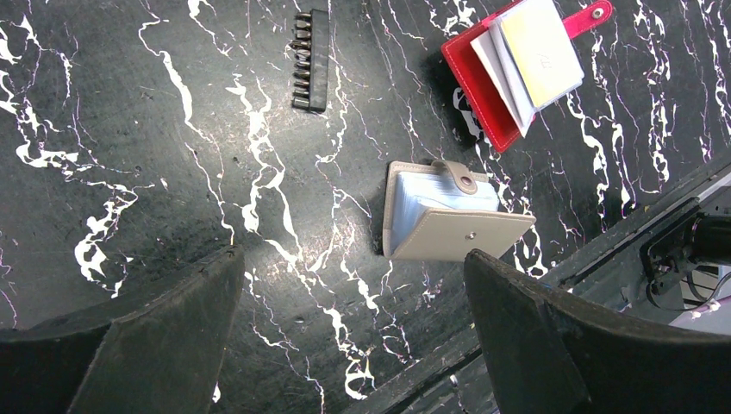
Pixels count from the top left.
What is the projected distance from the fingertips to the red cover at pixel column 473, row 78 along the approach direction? Still 20.3 cm.
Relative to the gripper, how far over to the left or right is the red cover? I'd say 9.9 cm to the right.
